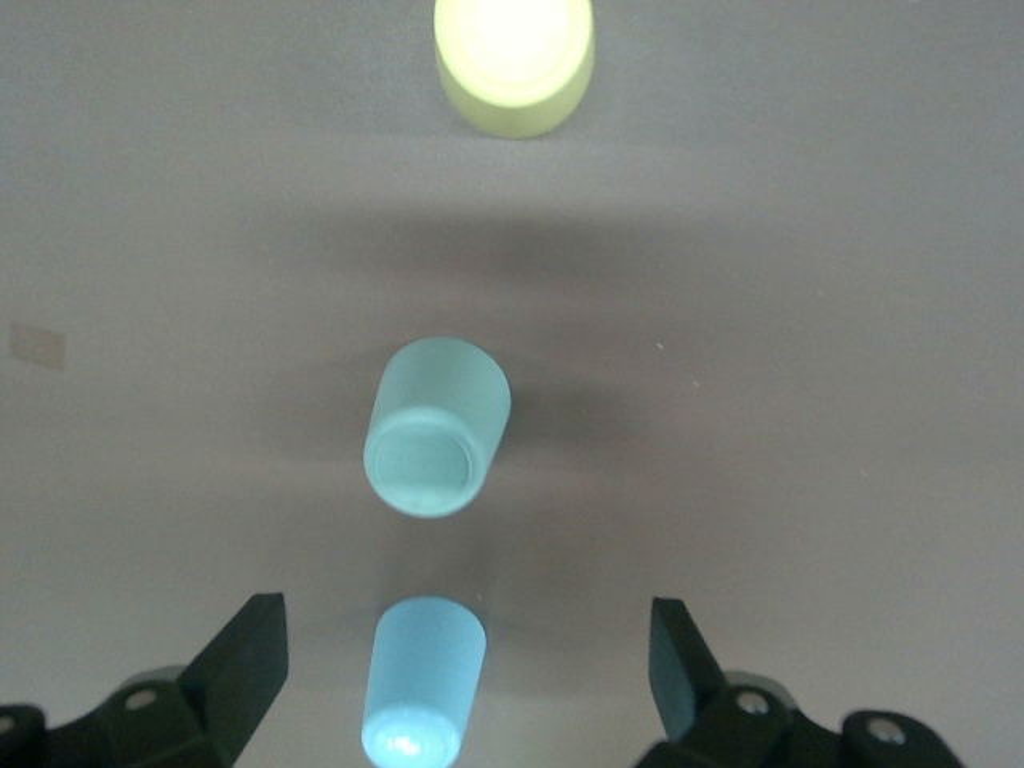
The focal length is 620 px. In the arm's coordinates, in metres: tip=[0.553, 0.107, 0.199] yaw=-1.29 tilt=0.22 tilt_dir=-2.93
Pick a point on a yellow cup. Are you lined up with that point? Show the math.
Yellow cup: at (514, 56)
Where the gripper would land: (496, 397)
Offset right in the image ≈ 0.011 m
Offset up in the image ≈ 0.150 m
Image right, in the arm's axes = (cos(yaw), sin(yaw)) = (cos(-1.29), sin(-1.29)) = (0.277, -0.961)
Image up, in the arm's axes = (-sin(yaw), cos(yaw)) = (0.961, 0.277)
Move = offset right × image right + offset up × image up = 0.011 × (0.277, -0.961) + 0.150 × (0.961, 0.277) = (0.147, 0.031) m
Target = tip + move = (0.553, 0.107) + (0.147, 0.031) = (0.700, 0.138) m
Length of the move = √(0.147² + 0.031²) = 0.150 m
Lined up (within 0.02 m)? 0.150 ≥ 0.02, so no
